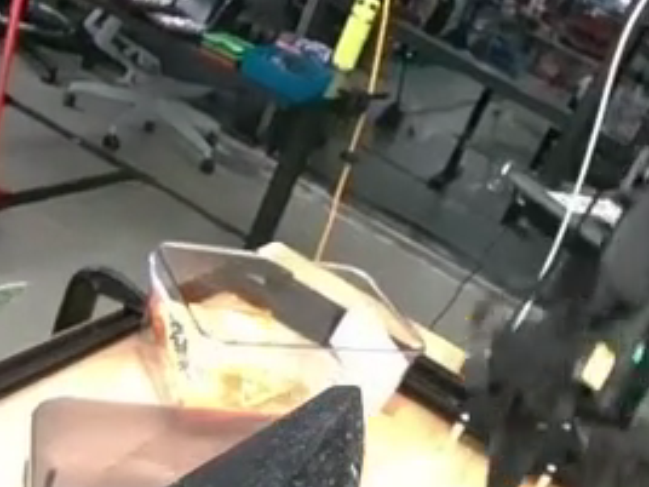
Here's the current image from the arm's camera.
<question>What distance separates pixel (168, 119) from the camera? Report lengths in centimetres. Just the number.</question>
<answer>361.6</answer>
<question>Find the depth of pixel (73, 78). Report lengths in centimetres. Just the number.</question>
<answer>369.6</answer>
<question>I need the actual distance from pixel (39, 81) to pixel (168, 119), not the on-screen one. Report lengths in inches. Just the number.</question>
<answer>23.0</answer>
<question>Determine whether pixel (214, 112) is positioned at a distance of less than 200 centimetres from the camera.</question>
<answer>no</answer>
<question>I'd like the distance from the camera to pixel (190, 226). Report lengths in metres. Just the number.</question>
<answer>3.049</answer>
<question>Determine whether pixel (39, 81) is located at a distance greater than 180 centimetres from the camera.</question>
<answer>yes</answer>
